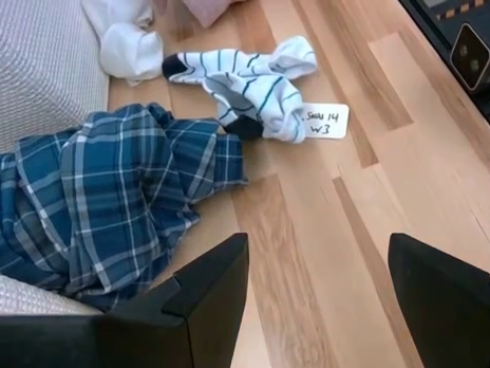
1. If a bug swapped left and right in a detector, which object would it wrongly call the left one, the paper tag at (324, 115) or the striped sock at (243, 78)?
The paper tag
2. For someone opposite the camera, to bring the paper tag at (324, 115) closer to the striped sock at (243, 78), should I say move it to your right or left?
Right
